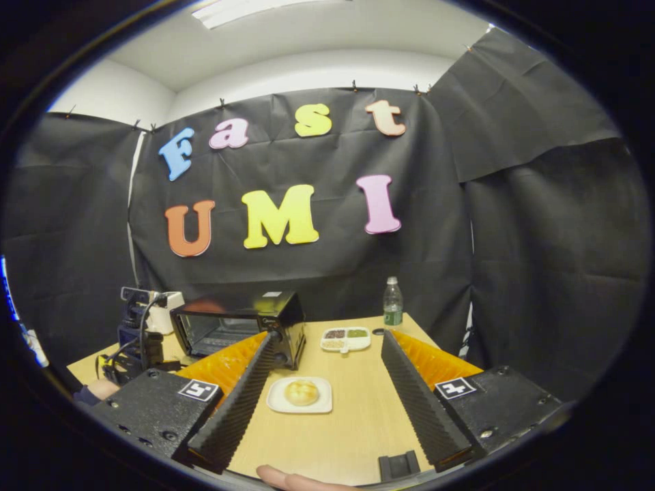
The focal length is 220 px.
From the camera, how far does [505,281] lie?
2.171 ft

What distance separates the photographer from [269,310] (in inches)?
19.42

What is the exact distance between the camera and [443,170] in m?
0.910

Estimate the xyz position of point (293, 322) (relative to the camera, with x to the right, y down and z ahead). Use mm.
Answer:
(-93, 239, 556)

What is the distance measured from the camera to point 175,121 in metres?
0.943

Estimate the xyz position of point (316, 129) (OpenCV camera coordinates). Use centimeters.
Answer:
(-5.5, -67.6, 96.9)

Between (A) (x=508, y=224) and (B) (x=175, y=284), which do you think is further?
(B) (x=175, y=284)

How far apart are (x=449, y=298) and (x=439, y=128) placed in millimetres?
1015

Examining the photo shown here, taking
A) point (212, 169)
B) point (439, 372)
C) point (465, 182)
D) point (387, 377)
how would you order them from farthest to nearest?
1. point (212, 169)
2. point (465, 182)
3. point (387, 377)
4. point (439, 372)

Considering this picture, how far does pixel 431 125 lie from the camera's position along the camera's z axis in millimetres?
921

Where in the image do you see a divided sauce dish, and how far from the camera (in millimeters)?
(345,338), 647 millimeters

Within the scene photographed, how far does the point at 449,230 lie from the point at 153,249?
155.0 cm

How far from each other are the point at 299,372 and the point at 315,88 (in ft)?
5.049

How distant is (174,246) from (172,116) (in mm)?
1235

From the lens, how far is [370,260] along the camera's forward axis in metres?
0.944

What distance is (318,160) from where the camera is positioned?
97.5cm

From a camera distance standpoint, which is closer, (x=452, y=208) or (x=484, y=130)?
(x=484, y=130)

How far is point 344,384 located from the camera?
41.4 centimetres
